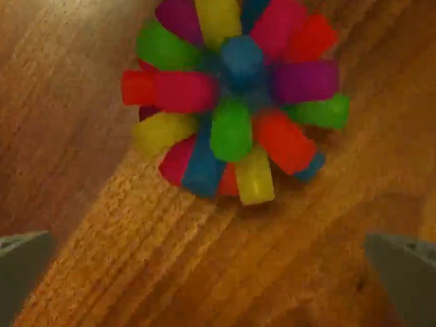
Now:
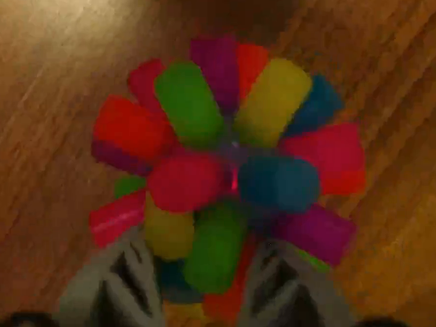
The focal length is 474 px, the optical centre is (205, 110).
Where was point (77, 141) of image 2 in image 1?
[77, 55]
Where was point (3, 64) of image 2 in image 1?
out of view
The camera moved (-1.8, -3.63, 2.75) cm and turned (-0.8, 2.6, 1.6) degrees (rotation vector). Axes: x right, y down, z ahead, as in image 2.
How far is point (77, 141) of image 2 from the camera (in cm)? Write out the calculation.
Match in image 1: (77, 55)
Lens distortion: small
Without the rotation = (77, 55) rotated by (0.8, -2.6, -1.6) degrees = (52, 51)
Shift in y = 51 - 141 = -90 px
Pixels from centre = 51 - 110 = -59 px
Depth = (focal length * move down - pixels from centre * move ahead) / shift = (474 * (-3.63) - (-59) * 2.75) / (-90) = (-1720.62 - (-162.25)) / (-90) = -1558.37 / (-90) = 17.3 cm
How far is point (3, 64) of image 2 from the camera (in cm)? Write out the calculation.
Match in image 1: out of view, so can't triangulate
Estimated depth ~ 17.3 cm
